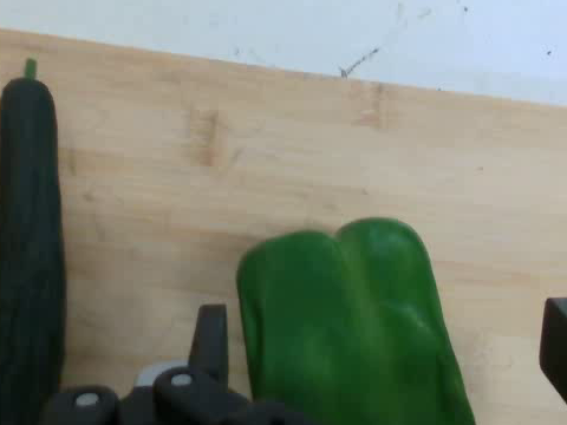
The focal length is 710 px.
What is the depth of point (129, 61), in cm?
28.3
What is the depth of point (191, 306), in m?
0.259
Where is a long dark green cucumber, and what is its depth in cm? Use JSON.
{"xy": [6, 312], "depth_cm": 23.1}
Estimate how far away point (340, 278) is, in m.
0.212
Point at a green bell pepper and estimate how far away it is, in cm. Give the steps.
Pixel: (354, 325)
Opposite edges: (247, 357), (443, 319)
Apparent span = √((443 − 247)² + (357 − 319)²) = 200 px
Actual span ≈ 5.9 cm
Distance = focal length × actual span / apparent span = 710 × 5.9 / 200 = 20.9 cm
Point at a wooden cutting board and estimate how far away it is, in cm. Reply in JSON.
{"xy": [243, 183], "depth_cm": 27.3}
